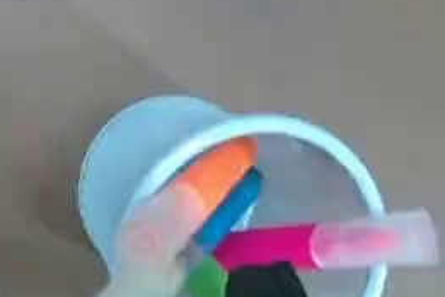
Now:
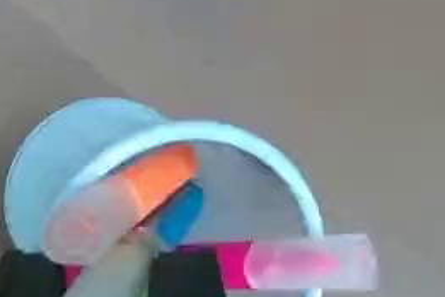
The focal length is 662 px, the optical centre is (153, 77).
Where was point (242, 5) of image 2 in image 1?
[299, 5]
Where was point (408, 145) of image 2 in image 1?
out of view
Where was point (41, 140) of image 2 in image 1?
[112, 138]
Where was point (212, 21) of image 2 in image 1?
[269, 21]
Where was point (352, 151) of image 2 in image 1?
[408, 143]
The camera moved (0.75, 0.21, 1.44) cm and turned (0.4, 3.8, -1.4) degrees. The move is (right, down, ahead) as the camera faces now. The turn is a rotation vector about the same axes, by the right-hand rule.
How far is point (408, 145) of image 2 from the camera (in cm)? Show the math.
Match in image 1: out of view, so can't triangulate
Depth by eye ≈ 31.9 cm
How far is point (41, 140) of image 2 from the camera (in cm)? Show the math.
Match in image 1: (112, 138)
Lens distortion: small
Without the rotation = (112, 138) rotated by (-0.4, -3.8, 1.4) degrees = (66, 142)
Disparity in x = 66 − 41 = 25 px
Pixels from centre = 66 − 153 = -87 px
Depth = (focal length × move right − pixels from centre × move ahead) / disparity = (662 × 0.75 − (-87) × 1.44) / 25 = (496.5 − (-125.28)) / 25 = 621.78 / 25 = 24.9 cm
